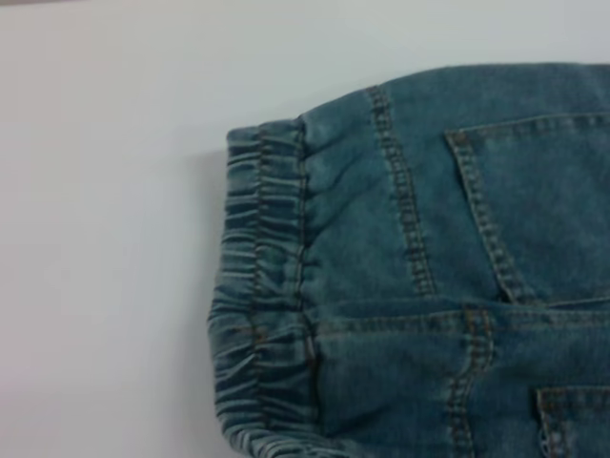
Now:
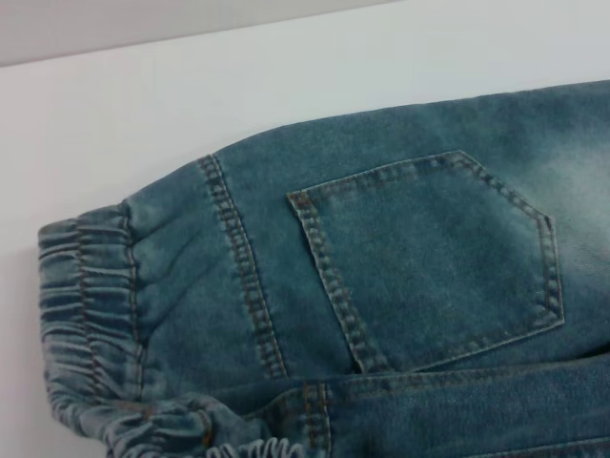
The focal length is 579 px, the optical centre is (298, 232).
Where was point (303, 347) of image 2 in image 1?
[452, 270]
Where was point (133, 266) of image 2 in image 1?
[304, 178]
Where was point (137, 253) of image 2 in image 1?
[308, 166]
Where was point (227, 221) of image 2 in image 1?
[387, 149]
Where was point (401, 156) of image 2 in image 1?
[559, 109]
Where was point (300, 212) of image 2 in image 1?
[457, 149]
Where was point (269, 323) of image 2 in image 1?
[420, 245]
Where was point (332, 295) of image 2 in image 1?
[482, 228]
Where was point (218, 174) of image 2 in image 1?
[383, 104]
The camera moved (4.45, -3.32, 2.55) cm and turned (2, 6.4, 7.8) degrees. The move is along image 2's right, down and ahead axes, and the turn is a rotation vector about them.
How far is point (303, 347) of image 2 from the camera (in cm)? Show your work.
Match in image 1: (452, 270)
Lens distortion: small
Corrected for the turn = (452, 270) rotated by (-2, -6.4, -7.8) degrees = (390, 273)
Shift in x = 390 - 303 = 87 px
Pixels from centre = 390 - 298 = 92 px
Depth = (focal length · move right - pixels from centre · move ahead) / shift = (579 · 4.45 - 92 · 2.55) / 87 = (2576.55 - 234.6) / 87 = 2341.95 / 87 = 26.9 cm
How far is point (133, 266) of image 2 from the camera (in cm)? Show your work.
Match in image 1: (304, 178)
Lens distortion: small
Corrected for the turn = (304, 178) rotated by (-2, -6.4, -7.8) degrees = (233, 202)
Shift in x = 233 - 133 = 100 px
Pixels from centre = 233 - 298 = -65 px
Depth = (focal length · move right - pixels from centre · move ahead) / shift = (579 · 4.45 - (-65) · 2.55) / 100 = (2576.55 - (-165.75)) / 100 = 2742.3 / 100 = 27.4 cm
